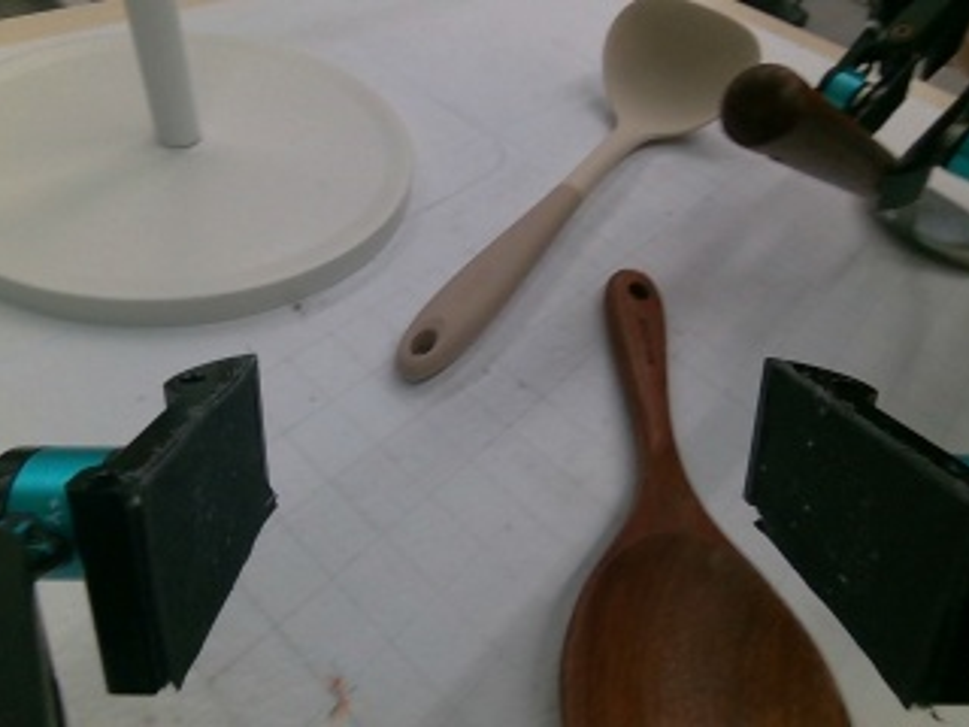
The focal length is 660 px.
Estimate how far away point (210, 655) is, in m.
0.167
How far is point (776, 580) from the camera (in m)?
0.205
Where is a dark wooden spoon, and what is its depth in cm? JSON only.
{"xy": [688, 652], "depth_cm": 17.7}
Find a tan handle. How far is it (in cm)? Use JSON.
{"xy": [467, 304], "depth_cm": 24.3}
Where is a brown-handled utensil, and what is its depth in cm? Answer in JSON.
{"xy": [782, 122], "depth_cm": 17.4}
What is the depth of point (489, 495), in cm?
21.0
